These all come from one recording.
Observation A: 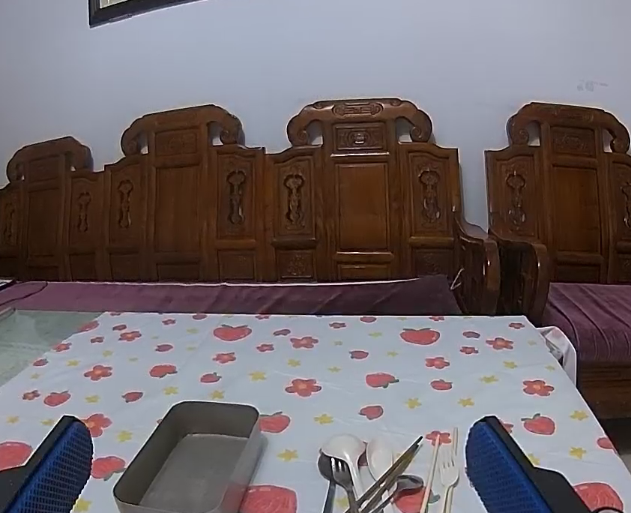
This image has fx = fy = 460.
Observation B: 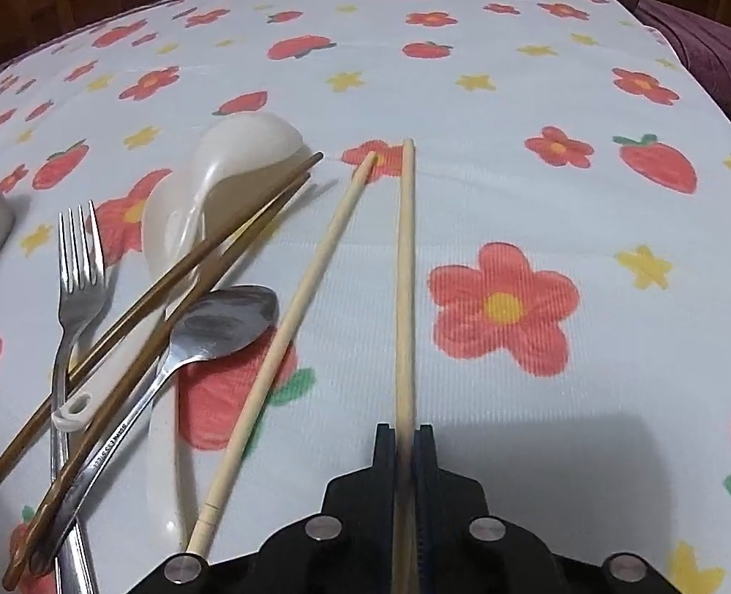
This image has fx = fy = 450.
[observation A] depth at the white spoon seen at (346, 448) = 0.5 metres
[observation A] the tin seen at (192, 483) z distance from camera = 0.5 metres
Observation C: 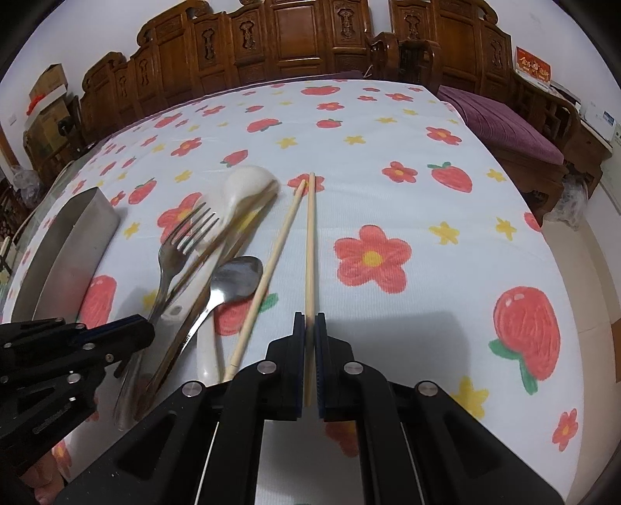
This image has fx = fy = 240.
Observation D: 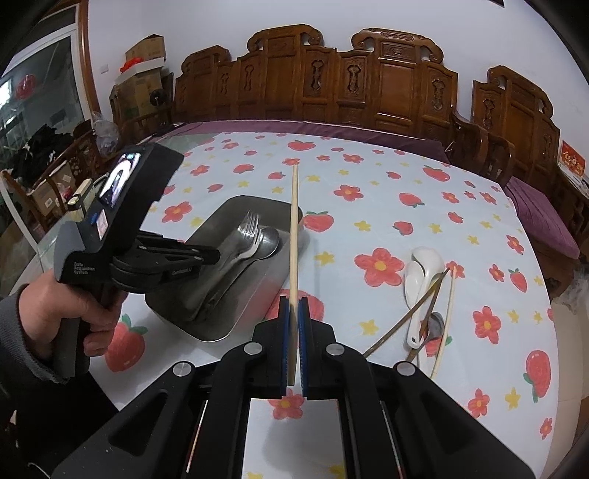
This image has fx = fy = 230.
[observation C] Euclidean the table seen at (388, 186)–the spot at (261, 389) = 0.2 metres
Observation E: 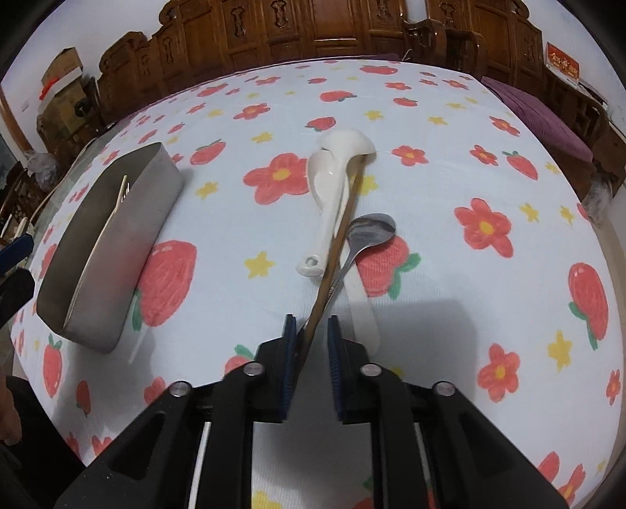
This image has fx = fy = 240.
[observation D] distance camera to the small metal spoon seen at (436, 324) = 0.2 metres
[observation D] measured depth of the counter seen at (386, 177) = 0.5 metres
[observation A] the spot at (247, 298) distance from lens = 1.5 metres
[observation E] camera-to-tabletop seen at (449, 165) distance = 0.2 metres
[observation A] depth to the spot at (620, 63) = 1.4 metres
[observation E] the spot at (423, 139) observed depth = 0.2 metres
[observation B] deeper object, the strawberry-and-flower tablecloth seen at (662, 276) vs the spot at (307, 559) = the strawberry-and-flower tablecloth seen at (662, 276)
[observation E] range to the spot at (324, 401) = 0.1 metres
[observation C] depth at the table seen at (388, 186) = 0.2 metres
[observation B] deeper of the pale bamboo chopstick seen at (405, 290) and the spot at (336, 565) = the pale bamboo chopstick seen at (405, 290)
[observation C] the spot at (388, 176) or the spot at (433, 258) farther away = the spot at (388, 176)
